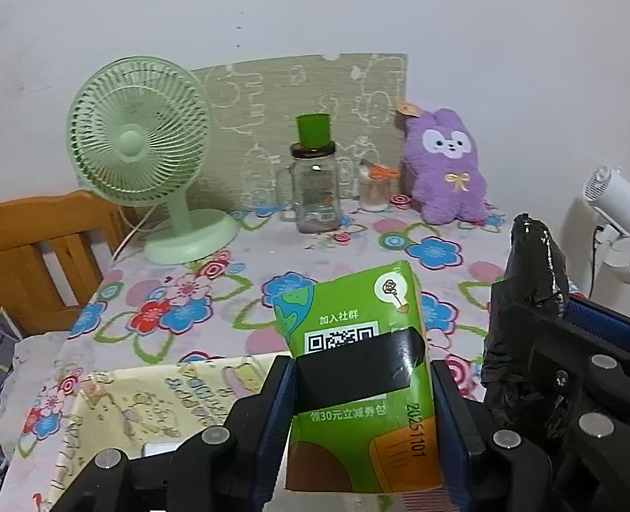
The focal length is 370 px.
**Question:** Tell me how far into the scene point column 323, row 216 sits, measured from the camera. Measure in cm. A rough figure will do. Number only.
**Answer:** 59

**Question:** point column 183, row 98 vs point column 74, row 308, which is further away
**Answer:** point column 74, row 308

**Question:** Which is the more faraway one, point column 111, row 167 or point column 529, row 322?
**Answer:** point column 111, row 167

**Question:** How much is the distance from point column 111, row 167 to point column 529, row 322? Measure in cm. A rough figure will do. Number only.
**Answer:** 50

